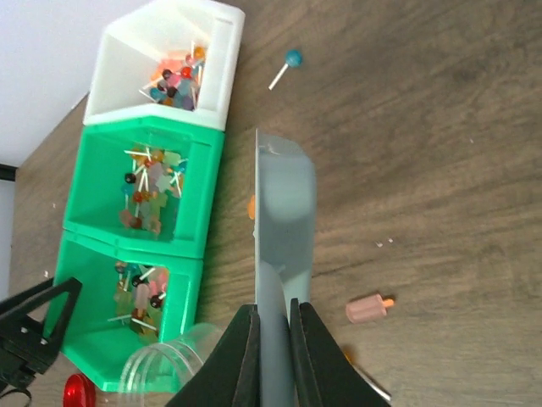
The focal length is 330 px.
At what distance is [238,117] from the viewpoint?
0.341 metres

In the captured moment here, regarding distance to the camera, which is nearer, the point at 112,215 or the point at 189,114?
the point at 189,114

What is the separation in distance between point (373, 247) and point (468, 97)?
0.116m

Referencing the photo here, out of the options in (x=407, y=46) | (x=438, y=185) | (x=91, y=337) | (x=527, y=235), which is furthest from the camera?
(x=91, y=337)

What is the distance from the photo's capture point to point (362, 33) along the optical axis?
268mm

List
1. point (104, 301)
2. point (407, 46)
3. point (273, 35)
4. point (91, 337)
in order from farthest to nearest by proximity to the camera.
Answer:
1. point (104, 301)
2. point (91, 337)
3. point (273, 35)
4. point (407, 46)

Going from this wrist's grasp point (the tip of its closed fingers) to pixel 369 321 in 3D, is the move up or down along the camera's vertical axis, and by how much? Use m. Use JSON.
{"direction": "down", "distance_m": 0.049}

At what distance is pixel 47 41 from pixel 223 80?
0.376 meters

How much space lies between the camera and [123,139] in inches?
14.66

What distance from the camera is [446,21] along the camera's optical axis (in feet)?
0.745

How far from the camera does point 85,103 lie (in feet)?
1.896

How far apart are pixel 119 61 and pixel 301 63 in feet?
0.761

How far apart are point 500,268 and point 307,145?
0.536 ft

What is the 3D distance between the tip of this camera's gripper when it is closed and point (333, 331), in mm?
169

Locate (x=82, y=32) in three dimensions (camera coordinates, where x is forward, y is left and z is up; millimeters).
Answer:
(497, 284, 260)

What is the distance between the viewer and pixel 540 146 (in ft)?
0.612

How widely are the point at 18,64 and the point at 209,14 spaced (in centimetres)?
41.1

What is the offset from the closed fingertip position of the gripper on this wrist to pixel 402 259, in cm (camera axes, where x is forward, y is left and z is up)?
(12.8, -8.9, -0.4)

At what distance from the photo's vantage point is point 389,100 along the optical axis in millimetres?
245

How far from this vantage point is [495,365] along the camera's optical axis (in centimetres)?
18.5

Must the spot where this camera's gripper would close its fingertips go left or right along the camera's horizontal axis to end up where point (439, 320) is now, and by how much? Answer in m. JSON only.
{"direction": "right", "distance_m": 0.105}

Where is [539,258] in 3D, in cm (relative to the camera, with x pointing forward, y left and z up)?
(18.0, -14.9, -3.0)

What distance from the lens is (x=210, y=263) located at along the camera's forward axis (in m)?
0.335

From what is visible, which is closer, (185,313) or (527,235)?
(527,235)

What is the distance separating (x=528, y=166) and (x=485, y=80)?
2.42 inches

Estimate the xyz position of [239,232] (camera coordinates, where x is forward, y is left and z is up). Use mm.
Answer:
(317, 29, -28)

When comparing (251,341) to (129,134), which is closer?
(251,341)
